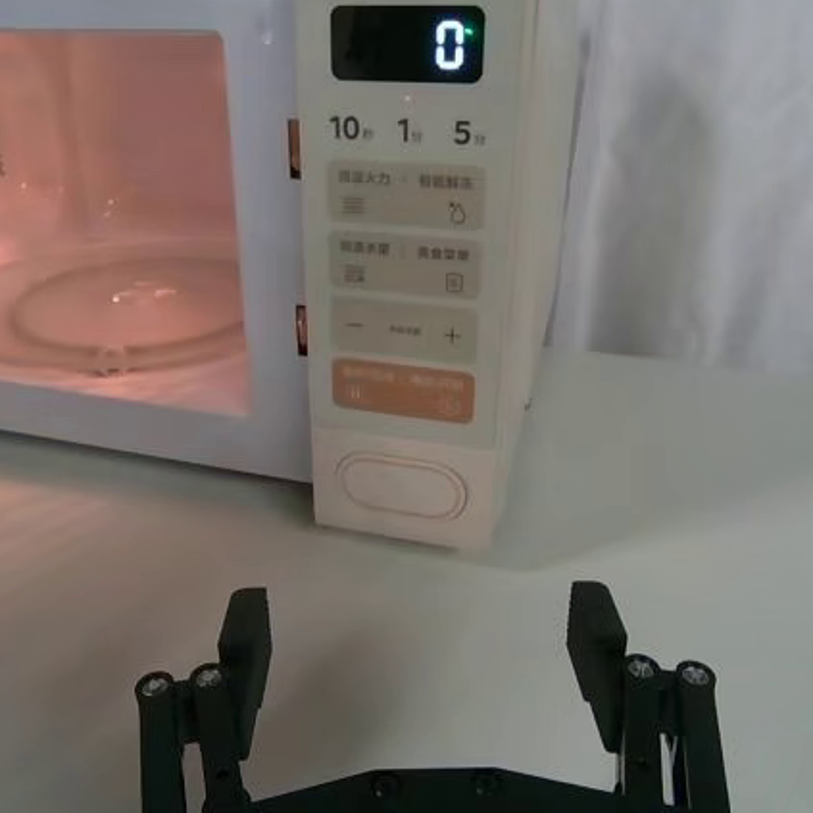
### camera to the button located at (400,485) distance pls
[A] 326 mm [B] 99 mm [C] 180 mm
A

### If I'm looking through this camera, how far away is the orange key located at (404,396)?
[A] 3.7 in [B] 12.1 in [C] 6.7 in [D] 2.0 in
B

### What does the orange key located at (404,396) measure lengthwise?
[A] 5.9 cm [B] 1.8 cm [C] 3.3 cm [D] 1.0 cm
A

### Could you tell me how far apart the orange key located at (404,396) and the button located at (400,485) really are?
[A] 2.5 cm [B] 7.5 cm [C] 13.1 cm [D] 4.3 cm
D

